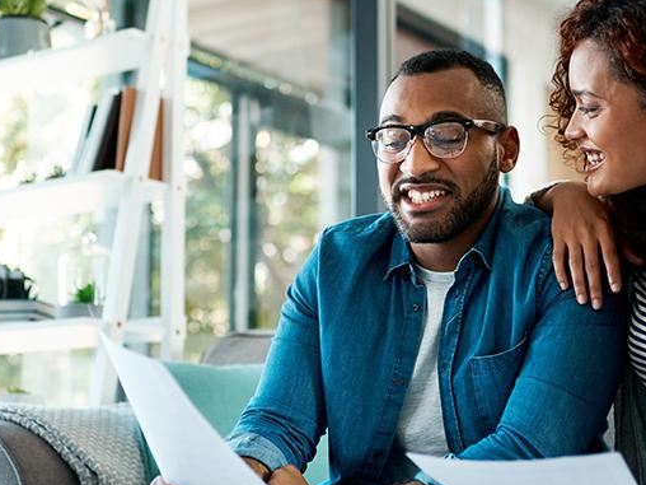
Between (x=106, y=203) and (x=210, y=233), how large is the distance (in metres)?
0.27

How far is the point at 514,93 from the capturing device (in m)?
2.85

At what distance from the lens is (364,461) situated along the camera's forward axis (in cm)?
176

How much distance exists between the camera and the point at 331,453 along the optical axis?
1.81 meters

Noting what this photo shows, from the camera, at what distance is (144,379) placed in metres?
1.15

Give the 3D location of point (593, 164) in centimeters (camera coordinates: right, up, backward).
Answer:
(32, 9, -166)

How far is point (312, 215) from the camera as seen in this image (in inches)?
128

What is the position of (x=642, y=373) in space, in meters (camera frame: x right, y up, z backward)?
(0.37, -0.15, -1.63)

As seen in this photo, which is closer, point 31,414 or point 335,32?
point 31,414

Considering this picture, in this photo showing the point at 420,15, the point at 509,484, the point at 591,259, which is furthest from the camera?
the point at 420,15

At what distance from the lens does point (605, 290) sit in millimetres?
1661

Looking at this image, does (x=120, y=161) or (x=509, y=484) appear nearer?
(x=509, y=484)

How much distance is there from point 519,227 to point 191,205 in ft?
5.50

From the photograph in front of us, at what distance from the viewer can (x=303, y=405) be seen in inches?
71.7

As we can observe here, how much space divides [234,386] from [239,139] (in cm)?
109

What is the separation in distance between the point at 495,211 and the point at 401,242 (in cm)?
13

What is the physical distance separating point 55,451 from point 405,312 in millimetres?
716

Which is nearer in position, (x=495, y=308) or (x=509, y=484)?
(x=509, y=484)

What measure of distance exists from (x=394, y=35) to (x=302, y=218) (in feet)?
1.82

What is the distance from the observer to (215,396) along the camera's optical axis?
240 cm

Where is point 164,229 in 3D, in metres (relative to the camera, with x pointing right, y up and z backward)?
(-0.36, 0.03, -3.13)

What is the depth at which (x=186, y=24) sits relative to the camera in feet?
10.9

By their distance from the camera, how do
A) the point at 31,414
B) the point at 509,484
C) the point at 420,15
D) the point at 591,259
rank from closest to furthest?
the point at 509,484, the point at 591,259, the point at 31,414, the point at 420,15
